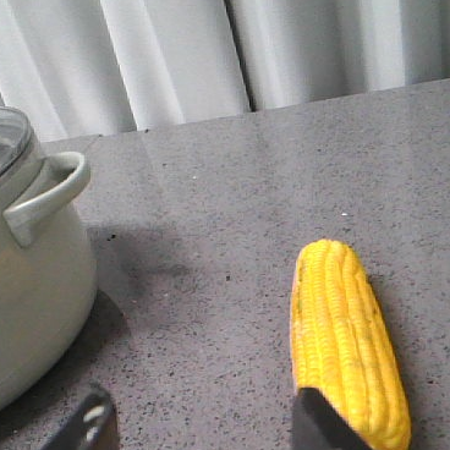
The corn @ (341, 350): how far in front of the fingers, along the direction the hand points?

15.1 cm.

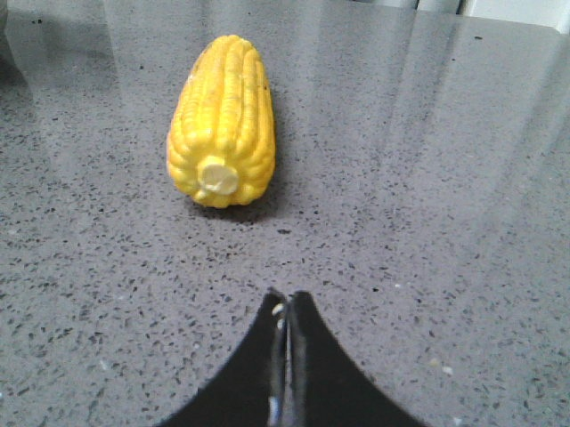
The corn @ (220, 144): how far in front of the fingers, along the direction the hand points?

8.0 cm.

